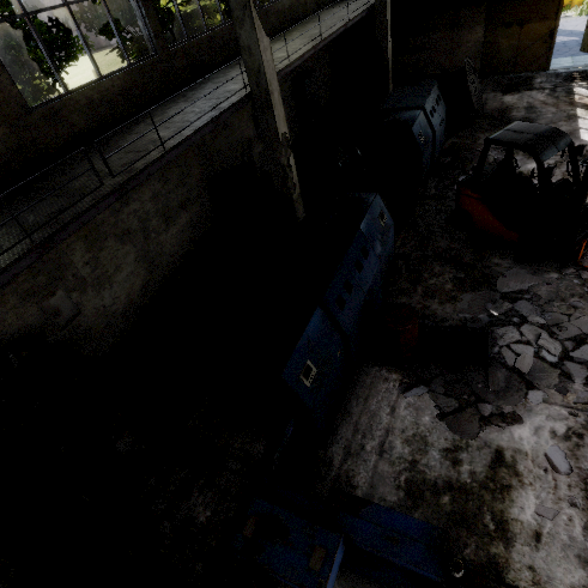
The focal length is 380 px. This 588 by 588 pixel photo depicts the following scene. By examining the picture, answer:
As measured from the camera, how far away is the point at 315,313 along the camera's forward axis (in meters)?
6.23

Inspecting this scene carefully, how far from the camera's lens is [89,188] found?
5.90 metres

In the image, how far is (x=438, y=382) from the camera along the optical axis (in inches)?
269

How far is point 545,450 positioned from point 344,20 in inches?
540

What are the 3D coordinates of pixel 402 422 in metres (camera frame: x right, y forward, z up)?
(1.79, 6.42, -2.12)

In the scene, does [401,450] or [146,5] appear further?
[146,5]

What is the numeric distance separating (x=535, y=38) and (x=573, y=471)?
18312 mm

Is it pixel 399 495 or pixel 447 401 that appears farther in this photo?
pixel 447 401

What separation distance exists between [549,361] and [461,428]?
6.69ft

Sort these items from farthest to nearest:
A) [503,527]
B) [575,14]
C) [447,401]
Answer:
[575,14] → [447,401] → [503,527]

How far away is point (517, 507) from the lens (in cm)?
525

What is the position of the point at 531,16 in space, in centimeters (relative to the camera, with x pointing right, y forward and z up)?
(973, 1599, 1145)

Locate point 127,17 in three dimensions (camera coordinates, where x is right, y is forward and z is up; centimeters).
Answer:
(-813, 1829, 1345)

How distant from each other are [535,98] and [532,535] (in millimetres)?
15894

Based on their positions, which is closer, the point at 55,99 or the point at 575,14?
the point at 55,99

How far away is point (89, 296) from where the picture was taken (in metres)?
8.33

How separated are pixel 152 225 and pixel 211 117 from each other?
11.3 feet

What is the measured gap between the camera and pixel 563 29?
22.5m

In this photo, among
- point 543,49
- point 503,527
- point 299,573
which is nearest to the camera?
point 299,573

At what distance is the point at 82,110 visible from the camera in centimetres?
759

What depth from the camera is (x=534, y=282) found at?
8131 mm

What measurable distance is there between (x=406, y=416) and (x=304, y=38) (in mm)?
11488

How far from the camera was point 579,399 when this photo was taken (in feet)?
20.2
